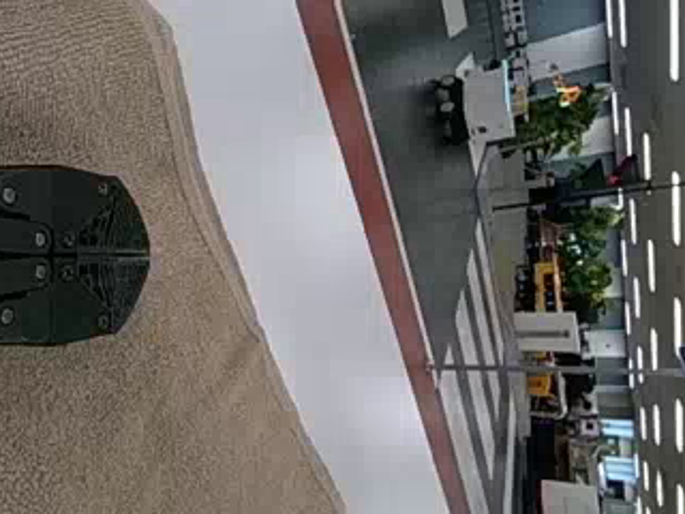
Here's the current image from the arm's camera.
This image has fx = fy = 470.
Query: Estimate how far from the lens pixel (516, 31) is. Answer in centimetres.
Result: roughly 1295 centimeters
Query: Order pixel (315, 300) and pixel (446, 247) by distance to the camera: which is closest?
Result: pixel (315, 300)
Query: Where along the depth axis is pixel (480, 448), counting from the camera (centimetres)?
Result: roughly 502 centimeters
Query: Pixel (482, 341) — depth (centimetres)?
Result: roughly 567 centimeters
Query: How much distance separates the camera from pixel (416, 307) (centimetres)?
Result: roughly 350 centimeters
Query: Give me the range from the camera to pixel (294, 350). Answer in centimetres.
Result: roughly 36 centimeters
